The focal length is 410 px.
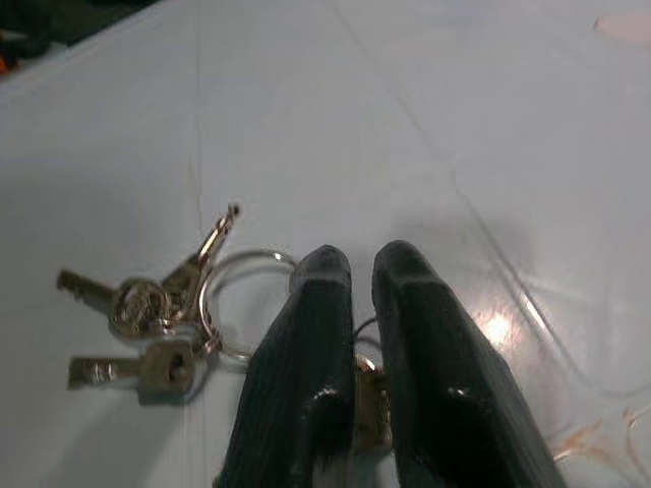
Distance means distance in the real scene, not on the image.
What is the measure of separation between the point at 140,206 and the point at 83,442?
94mm

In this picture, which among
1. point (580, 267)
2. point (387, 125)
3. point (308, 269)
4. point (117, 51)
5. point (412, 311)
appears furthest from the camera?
point (117, 51)

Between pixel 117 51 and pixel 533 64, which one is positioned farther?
pixel 117 51

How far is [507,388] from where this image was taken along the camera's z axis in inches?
2.56

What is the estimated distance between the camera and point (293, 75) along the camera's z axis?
237mm

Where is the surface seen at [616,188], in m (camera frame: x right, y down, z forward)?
(0.108, -0.021, 0.153)

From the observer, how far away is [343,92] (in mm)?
219

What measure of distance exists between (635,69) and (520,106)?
6.7 centimetres

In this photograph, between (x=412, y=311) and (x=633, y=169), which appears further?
(x=633, y=169)

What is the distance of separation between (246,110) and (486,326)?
0.529ft

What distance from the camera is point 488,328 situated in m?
0.12

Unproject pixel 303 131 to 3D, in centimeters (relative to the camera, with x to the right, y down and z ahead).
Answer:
(-1.1, -5.4, 19.8)

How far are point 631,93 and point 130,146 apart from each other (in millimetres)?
242

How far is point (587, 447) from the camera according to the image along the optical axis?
9.9 cm

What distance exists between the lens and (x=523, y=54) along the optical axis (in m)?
0.23

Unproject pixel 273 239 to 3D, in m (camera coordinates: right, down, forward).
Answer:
(-0.020, -0.002, 0.152)

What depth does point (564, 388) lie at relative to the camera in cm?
10.8

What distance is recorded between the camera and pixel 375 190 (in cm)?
16.5

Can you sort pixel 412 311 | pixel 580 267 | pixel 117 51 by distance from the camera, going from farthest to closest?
pixel 117 51
pixel 580 267
pixel 412 311

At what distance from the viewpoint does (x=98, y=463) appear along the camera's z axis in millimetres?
106

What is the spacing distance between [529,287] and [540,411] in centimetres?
3.9

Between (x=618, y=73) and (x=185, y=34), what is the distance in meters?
0.27

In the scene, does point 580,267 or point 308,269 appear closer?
point 308,269
